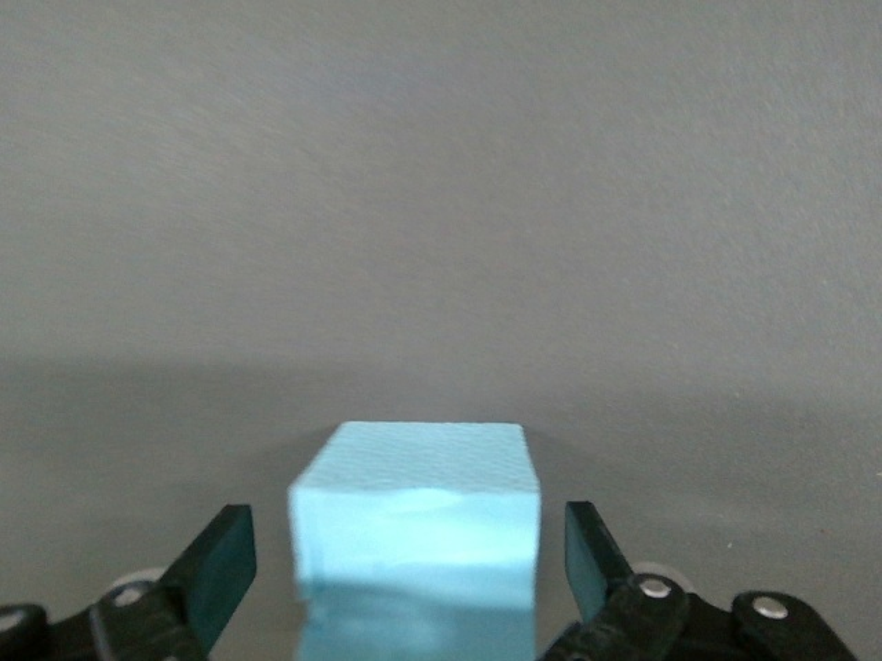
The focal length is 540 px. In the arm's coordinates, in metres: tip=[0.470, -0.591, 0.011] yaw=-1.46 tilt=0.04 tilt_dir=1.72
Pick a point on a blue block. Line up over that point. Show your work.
Blue block: pixel (415, 515)
Where the gripper would land: (411, 538)
Error right in the image: about 0.004 m
Error up in the image: about 0.021 m
Image right, in the arm's axes = (cos(yaw), sin(yaw)) = (cos(-1.46), sin(-1.46)) = (0.111, -0.994)
Image up, in the arm's axes = (-sin(yaw), cos(yaw)) = (0.994, 0.111)
Move = error right * image right + error up * image up = 0.004 * (0.111, -0.994) + 0.021 * (0.994, 0.111) = (0.021, -0.002) m
New position = tip + move = (0.470, -0.591) + (0.021, -0.002) = (0.491, -0.593) m
Distance to move = sqrt(0.021^2 + (-0.002)^2) = 0.021 m
Lined up before moving (within 0.02 m)? 0.021 >= 0.02, so no
